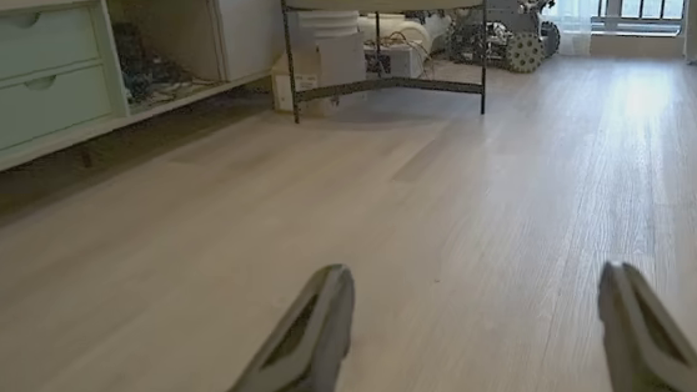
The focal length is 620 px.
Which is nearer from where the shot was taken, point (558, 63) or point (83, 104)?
point (83, 104)

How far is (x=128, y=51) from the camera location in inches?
92.01

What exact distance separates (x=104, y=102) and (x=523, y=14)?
218.5cm

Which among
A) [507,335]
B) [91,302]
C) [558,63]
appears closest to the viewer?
[507,335]

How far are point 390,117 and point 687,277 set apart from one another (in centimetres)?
149.8

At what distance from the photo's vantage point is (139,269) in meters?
1.417

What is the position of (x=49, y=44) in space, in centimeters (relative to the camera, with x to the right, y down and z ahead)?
(-73.7, -38.3, 170.7)

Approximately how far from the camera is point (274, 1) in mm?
2490

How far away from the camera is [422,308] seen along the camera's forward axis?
1146mm

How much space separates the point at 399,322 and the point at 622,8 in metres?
3.288

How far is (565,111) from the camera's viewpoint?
93.44 inches

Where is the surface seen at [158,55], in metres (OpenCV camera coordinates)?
(-0.676, -0.511, 2.406)

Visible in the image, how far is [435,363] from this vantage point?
0.991 m

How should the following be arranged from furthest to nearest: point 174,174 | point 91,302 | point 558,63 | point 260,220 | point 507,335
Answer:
point 558,63, point 174,174, point 260,220, point 91,302, point 507,335

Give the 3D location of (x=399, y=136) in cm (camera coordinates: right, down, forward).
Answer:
(17.9, -20.8, 218.9)

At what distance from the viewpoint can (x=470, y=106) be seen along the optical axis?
8.332 feet

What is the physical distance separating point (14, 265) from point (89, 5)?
72.2 cm

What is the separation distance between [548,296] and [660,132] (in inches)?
47.58

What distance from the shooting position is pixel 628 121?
2.172m

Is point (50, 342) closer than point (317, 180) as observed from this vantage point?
Yes

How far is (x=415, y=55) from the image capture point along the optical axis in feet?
9.772

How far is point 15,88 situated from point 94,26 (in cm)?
28.2

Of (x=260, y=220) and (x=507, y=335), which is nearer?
(x=507, y=335)
